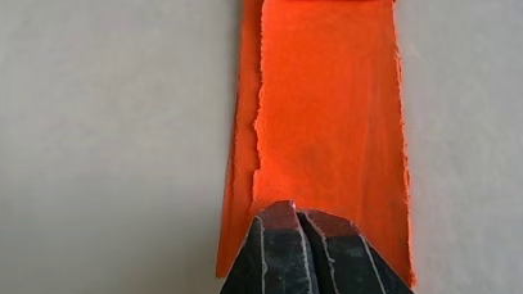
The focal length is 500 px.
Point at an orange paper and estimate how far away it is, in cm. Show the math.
Position in the image: (318, 131)
Edge pixels: (241, 65), (400, 72)
Span in pixels = sqrt((400 - 241)^2 + (72 - 65)^2) = 159 px
Real span ≈ 4.0 cm
Distance from the camera = focal length * real span / span in pixels = 500 * 4.0 / 159 = 12.6 cm
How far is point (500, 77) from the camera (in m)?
0.121
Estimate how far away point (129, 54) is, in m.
0.136
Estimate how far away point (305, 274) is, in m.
0.070
